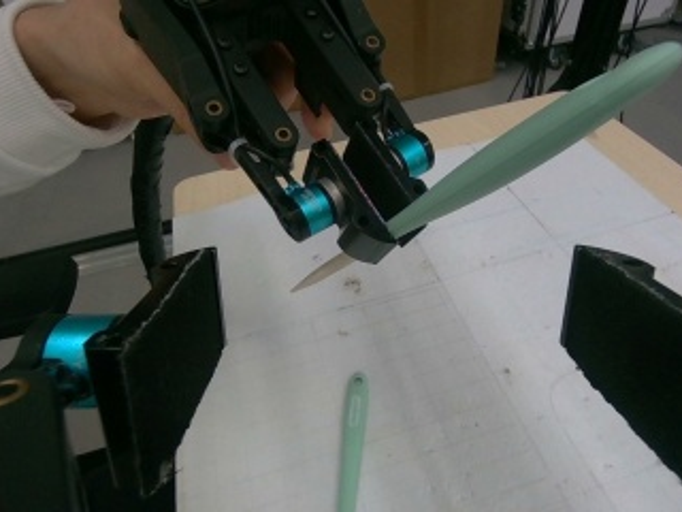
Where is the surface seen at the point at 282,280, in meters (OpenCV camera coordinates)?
(-0.057, 0.024, 0.453)

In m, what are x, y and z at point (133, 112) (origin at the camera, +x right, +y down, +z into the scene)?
(-0.097, -0.068, 0.217)

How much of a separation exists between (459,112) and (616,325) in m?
1.893

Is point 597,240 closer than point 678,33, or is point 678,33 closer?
point 597,240

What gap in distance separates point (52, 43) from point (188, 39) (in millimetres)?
101

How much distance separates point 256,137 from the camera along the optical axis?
14.7cm

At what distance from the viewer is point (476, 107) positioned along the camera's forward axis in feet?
6.018

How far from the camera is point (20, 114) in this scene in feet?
0.730

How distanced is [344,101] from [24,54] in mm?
159

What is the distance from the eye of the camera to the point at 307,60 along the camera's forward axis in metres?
0.169

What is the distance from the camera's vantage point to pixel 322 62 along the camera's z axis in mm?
160

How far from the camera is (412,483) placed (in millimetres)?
311

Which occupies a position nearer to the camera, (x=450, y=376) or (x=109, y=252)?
(x=450, y=376)

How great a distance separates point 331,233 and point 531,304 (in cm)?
20.8

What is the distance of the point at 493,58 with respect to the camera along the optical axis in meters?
1.918

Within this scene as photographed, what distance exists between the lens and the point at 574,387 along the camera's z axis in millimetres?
346

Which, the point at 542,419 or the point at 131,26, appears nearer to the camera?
the point at 131,26

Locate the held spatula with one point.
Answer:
(521,146)
